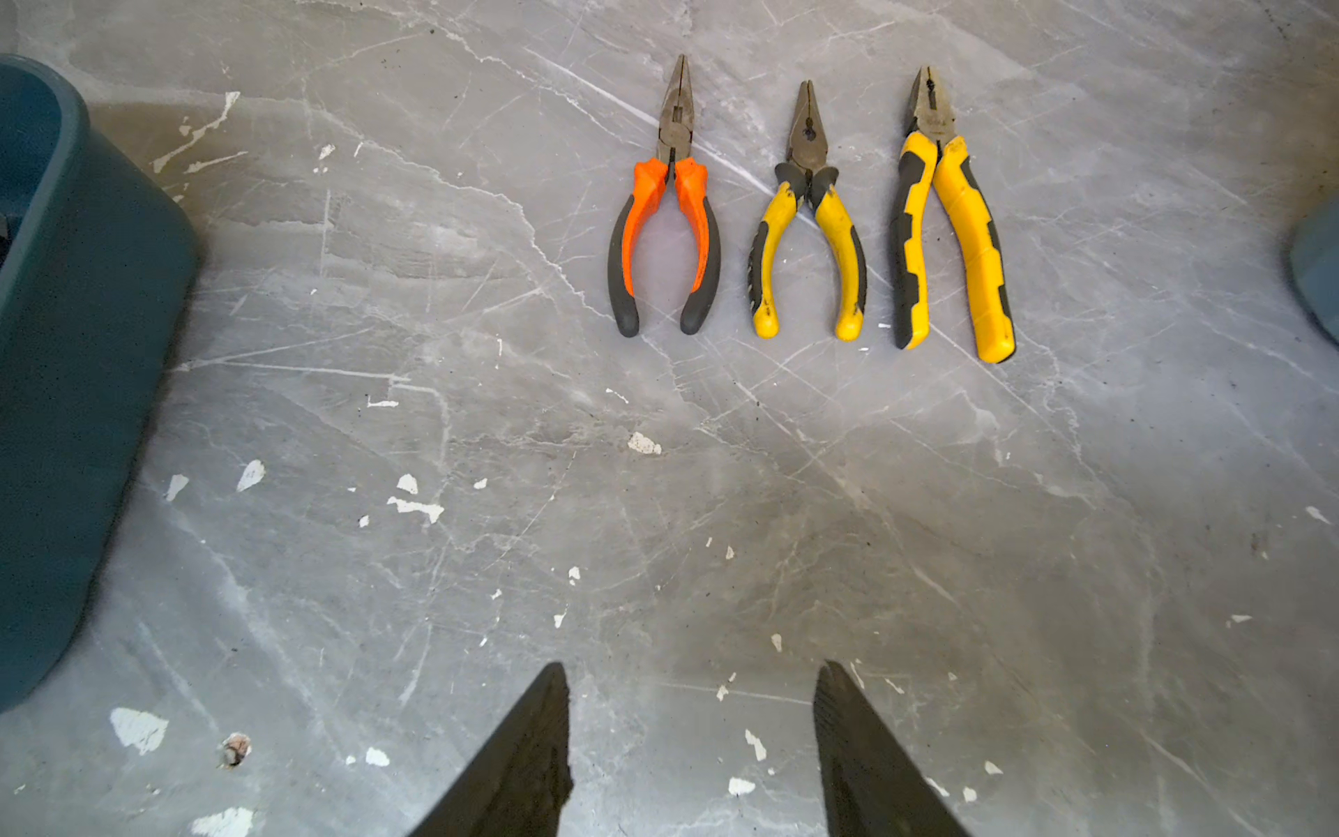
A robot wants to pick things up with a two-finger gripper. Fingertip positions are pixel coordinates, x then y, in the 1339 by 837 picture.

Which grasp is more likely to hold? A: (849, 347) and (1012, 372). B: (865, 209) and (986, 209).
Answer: B

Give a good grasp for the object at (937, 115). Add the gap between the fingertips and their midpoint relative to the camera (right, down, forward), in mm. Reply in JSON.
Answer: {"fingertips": [[861, 204], [1008, 234]], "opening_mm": 80, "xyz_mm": [136, -102, 256]}

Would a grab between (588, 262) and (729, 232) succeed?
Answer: Yes

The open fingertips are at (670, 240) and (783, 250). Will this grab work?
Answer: No

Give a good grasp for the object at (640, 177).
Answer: [[616, 186], [725, 190]]

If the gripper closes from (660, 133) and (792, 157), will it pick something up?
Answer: No

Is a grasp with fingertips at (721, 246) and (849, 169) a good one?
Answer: No

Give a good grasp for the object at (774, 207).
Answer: [[754, 203], [865, 235]]

